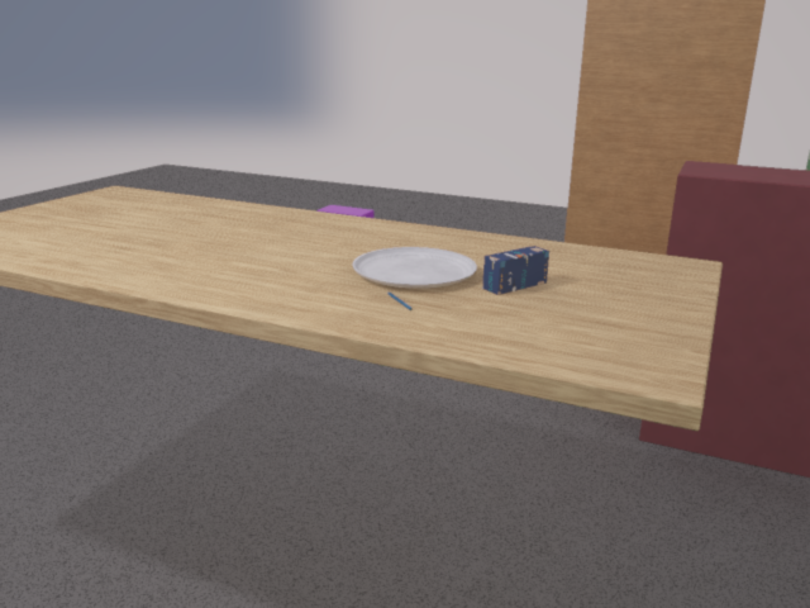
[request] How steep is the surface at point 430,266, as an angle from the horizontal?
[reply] Roughly 0 degrees.
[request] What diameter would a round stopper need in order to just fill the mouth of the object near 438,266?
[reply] Roughly 19 centimeters.
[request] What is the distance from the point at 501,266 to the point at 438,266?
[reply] Roughly 15 centimeters.
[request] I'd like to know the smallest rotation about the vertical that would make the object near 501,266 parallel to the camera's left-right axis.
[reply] Roughly 36 degrees.
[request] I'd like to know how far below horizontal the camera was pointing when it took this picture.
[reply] Roughly 20 degrees.
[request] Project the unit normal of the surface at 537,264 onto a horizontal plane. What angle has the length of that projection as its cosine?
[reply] Roughly 0 degrees.
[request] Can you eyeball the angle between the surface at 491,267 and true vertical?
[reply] Roughly 0 degrees.
